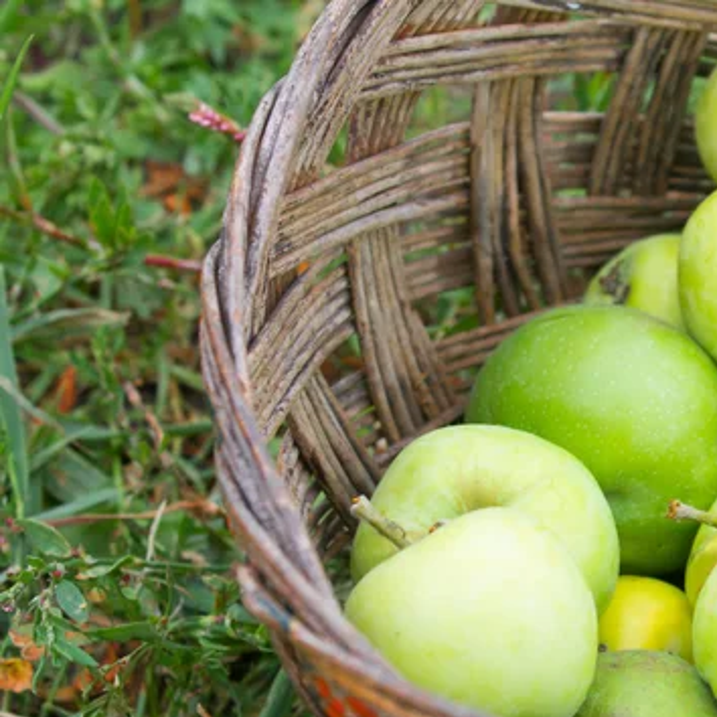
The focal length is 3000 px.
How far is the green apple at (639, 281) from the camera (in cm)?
89.1
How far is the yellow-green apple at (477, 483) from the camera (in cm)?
78.3
